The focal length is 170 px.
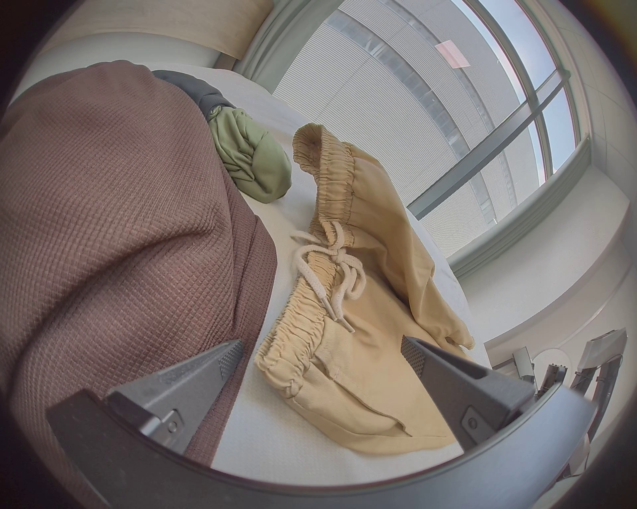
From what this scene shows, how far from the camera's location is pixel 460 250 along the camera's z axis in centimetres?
143.4

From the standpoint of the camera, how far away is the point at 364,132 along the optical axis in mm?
961

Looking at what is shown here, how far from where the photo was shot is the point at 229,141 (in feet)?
0.459

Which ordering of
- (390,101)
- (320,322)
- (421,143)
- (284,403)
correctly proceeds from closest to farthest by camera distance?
(284,403) < (320,322) < (390,101) < (421,143)

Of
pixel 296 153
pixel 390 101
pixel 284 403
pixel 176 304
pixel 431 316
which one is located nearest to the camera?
pixel 176 304

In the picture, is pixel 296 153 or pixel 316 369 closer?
pixel 316 369

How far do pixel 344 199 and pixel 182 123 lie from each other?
146mm

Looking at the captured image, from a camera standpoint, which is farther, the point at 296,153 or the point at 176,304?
the point at 296,153

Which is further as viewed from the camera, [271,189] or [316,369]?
[271,189]

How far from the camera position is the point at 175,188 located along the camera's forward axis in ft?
0.221

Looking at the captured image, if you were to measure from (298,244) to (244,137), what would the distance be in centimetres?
12.5

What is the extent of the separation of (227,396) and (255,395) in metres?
0.016

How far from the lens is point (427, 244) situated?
2.498 ft

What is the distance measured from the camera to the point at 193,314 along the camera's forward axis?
64 millimetres

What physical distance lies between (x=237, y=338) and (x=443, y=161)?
5.205ft

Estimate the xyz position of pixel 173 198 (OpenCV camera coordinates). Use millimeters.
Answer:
(-69, -27, 65)

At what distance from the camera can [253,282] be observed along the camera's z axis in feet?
0.336

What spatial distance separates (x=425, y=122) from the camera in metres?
0.865

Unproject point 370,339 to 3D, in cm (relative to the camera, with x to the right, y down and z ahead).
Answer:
(4.9, 8.0, 14.7)

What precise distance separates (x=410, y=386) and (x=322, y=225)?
18.8 centimetres

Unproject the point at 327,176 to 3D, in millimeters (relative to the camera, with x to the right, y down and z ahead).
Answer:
(8, -68, 143)

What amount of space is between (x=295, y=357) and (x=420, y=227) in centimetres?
118.5

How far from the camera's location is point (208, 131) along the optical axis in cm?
11.1
